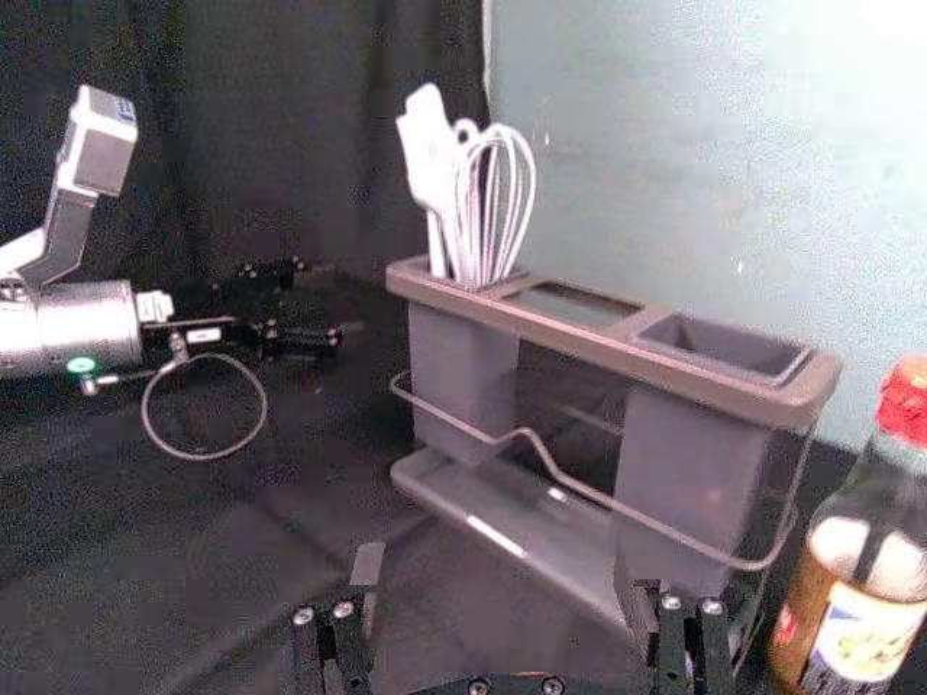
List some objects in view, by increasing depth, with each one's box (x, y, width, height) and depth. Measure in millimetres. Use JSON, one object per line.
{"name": "glass sauce bottle", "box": [768, 358, 159, 337], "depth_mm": 225}
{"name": "gray utensil holder", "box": [613, 314, 197, 283], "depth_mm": 249}
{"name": "gray utensil holder", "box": [408, 303, 111, 163], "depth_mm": 335}

